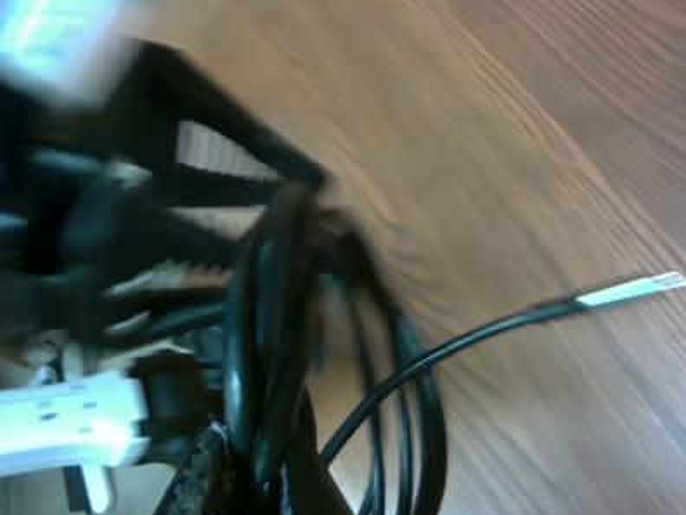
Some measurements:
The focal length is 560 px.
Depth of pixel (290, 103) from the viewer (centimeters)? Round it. 68
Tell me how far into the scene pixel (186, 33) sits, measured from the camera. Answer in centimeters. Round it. 81
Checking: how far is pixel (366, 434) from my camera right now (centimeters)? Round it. 51
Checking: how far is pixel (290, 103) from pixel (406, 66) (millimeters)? 149
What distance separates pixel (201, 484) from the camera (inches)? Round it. 3
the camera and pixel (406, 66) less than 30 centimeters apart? No.
